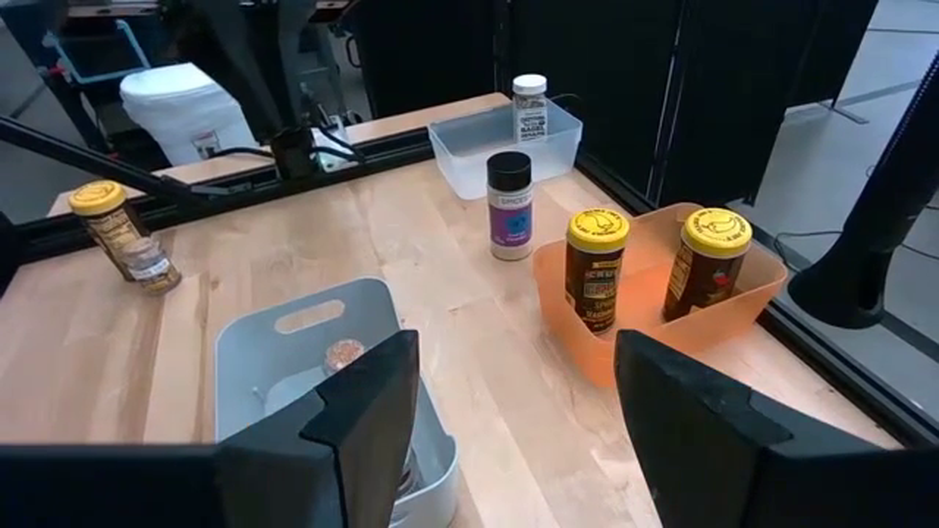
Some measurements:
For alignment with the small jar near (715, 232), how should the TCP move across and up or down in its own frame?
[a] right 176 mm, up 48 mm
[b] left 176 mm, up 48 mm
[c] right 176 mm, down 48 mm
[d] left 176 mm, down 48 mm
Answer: c
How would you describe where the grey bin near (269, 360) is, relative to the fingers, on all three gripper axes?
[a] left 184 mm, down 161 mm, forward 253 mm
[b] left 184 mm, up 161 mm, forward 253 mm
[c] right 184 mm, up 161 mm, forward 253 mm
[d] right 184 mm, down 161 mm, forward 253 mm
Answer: a
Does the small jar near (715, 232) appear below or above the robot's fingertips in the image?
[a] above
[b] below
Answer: a
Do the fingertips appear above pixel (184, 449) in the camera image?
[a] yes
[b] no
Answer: a
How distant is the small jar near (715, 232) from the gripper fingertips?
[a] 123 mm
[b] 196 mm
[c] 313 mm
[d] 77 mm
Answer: c
